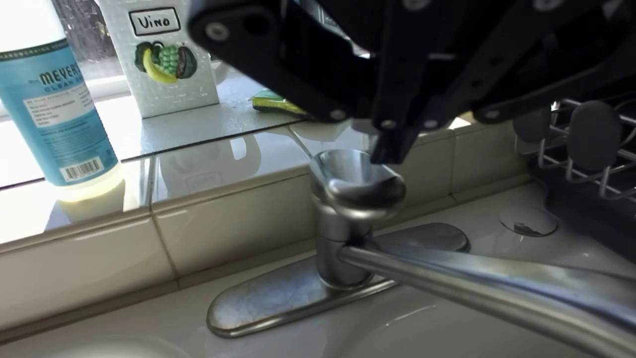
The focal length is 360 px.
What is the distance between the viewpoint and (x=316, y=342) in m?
0.258

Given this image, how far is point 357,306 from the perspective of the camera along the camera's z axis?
0.279m

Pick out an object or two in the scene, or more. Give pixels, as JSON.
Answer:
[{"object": "white box", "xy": [159, 54]}, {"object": "short lever handle", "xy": [367, 191]}]
